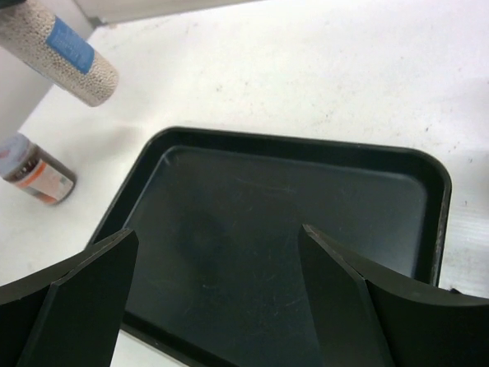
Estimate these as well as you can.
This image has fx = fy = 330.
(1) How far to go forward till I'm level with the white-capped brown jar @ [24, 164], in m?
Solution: 0.21 meters
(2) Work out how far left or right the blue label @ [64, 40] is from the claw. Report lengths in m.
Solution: 0.16 meters to the left
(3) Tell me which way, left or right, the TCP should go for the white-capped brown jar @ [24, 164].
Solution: left
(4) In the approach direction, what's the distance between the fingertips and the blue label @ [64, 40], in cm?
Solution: 25 centimeters
